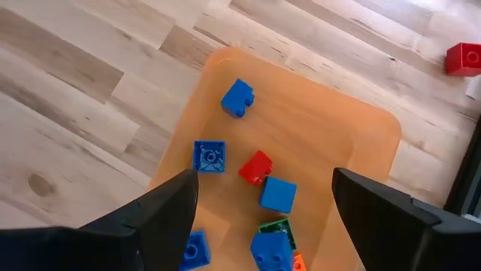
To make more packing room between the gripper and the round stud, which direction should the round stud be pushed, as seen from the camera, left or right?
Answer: left
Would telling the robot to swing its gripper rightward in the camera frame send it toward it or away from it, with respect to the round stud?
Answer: away from it
